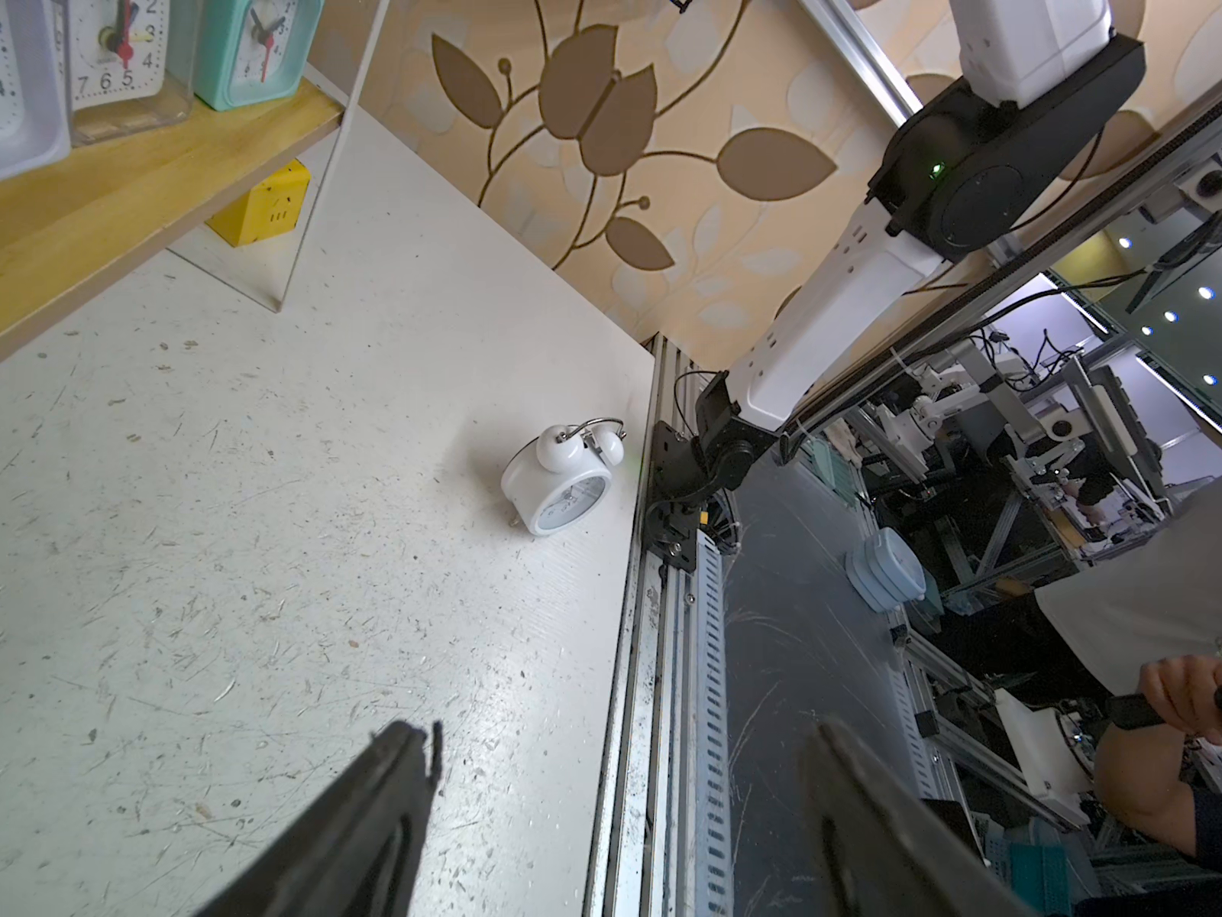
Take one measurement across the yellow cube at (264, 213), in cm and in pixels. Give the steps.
Physical size ≈ 7.7 cm
Edges: (227, 241), (309, 181)
Size in the image = √((309 - 227)² + (241 - 181)²) = 102 px
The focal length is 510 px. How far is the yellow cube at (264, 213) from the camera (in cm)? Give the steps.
Distance from the camera = focal length × physical size / size in the image = 510 × 7.7 / 102 = 38.5 cm
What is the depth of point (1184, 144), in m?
0.57
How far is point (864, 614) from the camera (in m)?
0.76
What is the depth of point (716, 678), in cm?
48.9
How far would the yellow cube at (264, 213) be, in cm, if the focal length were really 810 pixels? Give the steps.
Distance from the camera = focal length × physical size / size in the image = 810 × 7.7 / 102 = 61.1 cm
